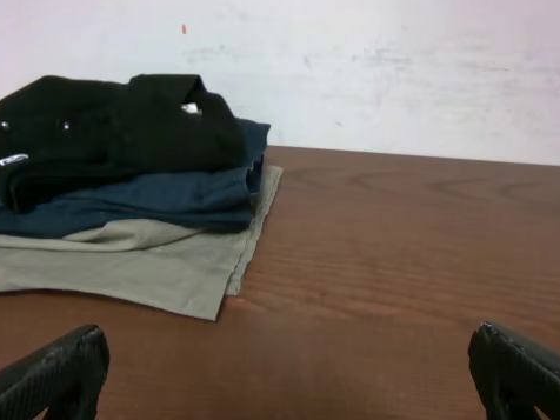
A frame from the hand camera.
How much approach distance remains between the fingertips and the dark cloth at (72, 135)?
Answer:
26.7 centimeters along the approach axis.
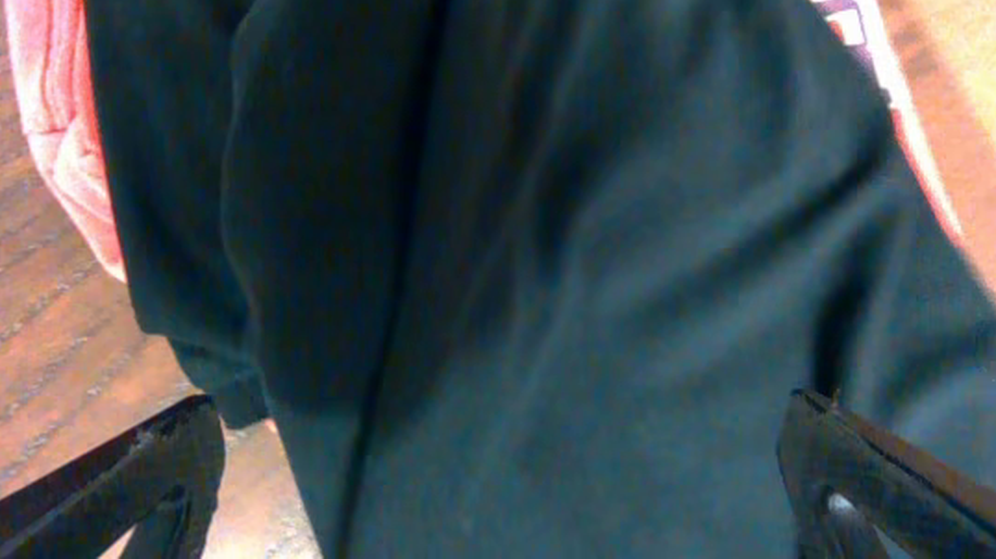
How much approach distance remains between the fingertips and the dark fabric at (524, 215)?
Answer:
8.8 centimeters along the approach axis.
